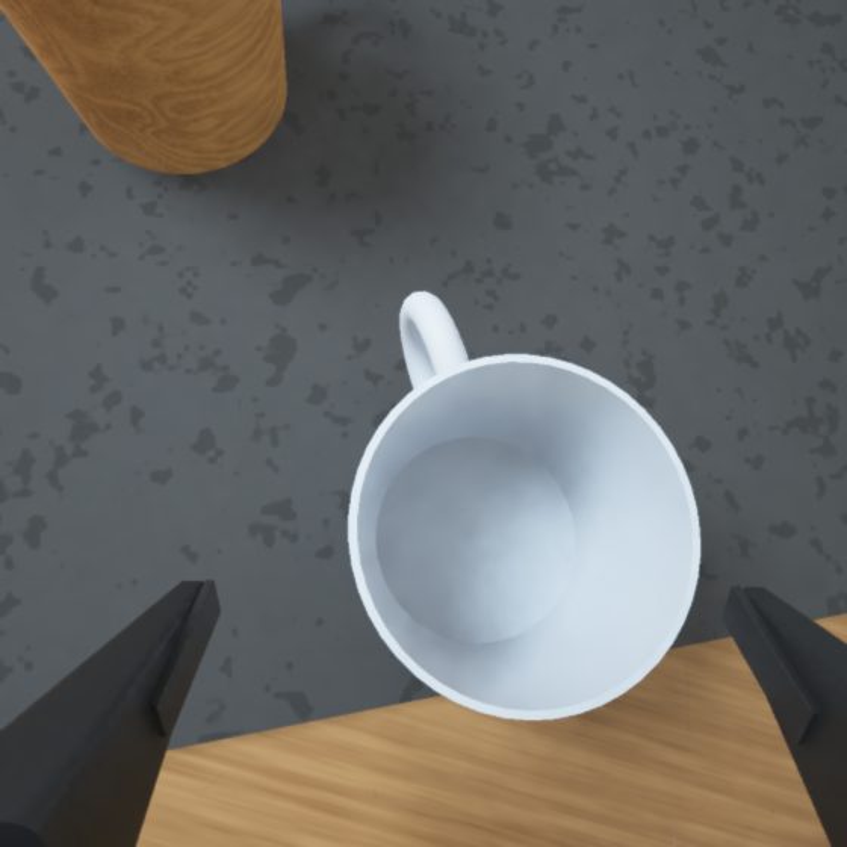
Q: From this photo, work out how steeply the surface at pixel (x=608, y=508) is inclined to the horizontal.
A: 83°
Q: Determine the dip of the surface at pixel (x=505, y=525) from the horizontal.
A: 0°
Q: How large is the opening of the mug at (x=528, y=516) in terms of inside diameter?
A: 8 cm
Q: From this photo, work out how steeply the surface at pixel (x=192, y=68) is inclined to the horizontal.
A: 86°
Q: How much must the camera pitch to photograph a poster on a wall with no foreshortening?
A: 75°
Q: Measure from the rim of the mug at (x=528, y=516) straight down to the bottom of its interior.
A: 7 cm
